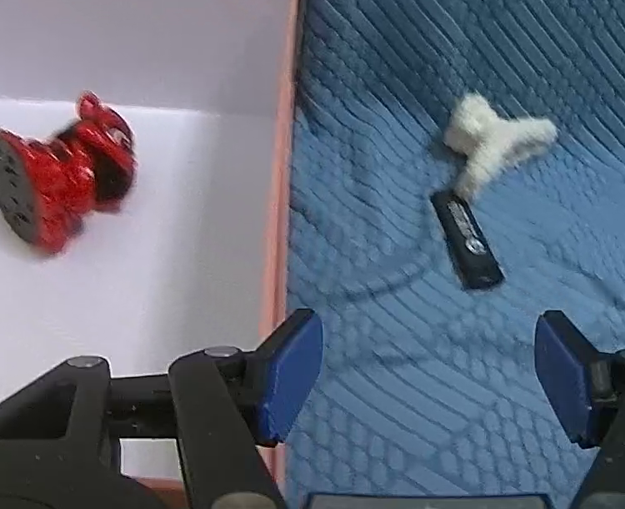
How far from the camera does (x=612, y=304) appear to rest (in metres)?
0.365

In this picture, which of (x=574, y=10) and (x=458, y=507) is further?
(x=574, y=10)

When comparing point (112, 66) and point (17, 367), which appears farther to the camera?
point (112, 66)

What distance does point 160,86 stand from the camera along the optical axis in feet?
1.464

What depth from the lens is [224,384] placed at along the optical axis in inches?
3.86

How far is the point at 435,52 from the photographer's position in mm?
428

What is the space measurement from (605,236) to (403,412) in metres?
0.212

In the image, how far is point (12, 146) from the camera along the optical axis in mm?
316

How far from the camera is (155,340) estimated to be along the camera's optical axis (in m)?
0.329

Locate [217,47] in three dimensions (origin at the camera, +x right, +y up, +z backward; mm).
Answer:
(-71, 142, -422)

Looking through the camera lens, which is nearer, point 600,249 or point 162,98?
point 600,249

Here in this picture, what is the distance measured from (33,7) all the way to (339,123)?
24.7cm

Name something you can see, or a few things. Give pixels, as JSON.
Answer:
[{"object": "box", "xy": [286, 122]}]

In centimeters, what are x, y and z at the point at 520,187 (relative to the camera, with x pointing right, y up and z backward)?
(15.2, 4.8, -44.0)

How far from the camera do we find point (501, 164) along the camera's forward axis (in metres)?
0.447

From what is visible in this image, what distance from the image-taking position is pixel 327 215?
15.71 inches

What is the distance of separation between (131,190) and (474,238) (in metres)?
0.225

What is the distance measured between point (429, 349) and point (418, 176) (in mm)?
150
